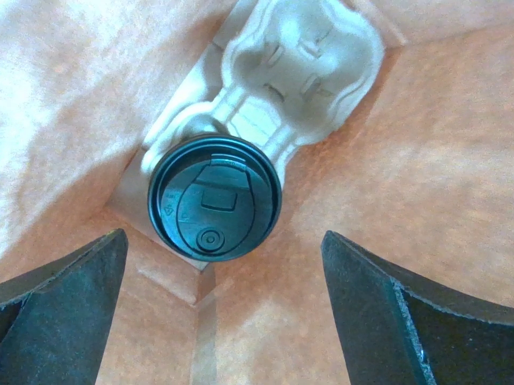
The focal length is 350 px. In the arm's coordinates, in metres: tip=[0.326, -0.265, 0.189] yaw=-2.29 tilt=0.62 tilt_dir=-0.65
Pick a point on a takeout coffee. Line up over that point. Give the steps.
Takeout coffee: at (214, 198)
Where the gripper would land: (230, 196)
Error right in the image: about -0.009 m
Error up in the image: about -0.002 m
Image right, in the arm's axes = (cos(yaw), sin(yaw)) = (cos(-2.29), sin(-2.29)) = (-0.659, -0.752)
Image up, in the arm's axes = (-sin(yaw), cos(yaw)) = (0.752, -0.659)
Move = error right * image right + error up * image up = -0.009 * (-0.659, -0.752) + (-0.002) * (0.752, -0.659) = (0.004, 0.008) m
Goal = tip + move = (0.326, -0.265) + (0.004, 0.008) = (0.330, -0.257) m
Distance to move = sqrt(0.004^2 + 0.008^2) = 0.009 m
Lined up before moving (within 0.02 m)? 0.009 < 0.02, so yes
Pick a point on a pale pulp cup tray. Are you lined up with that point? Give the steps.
Pale pulp cup tray: at (297, 64)
Where the gripper would land: (230, 196)
Error right in the image: about 0.052 m
Error up in the image: about 0.089 m
Image right, in the arm's axes = (cos(yaw), sin(yaw)) = (cos(-2.29), sin(-2.29)) = (-0.659, -0.752)
Image up, in the arm's axes = (-sin(yaw), cos(yaw)) = (0.752, -0.659)
Move = error right * image right + error up * image up = 0.052 * (-0.659, -0.752) + 0.089 * (0.752, -0.659) = (0.033, -0.098) m
Goal = tip + move = (0.326, -0.265) + (0.033, -0.098) = (0.359, -0.363) m
Distance to move = sqrt(0.033^2 + (-0.098)^2) = 0.103 m
Lined up (within 0.02 m)? 0.103 >= 0.02, so no
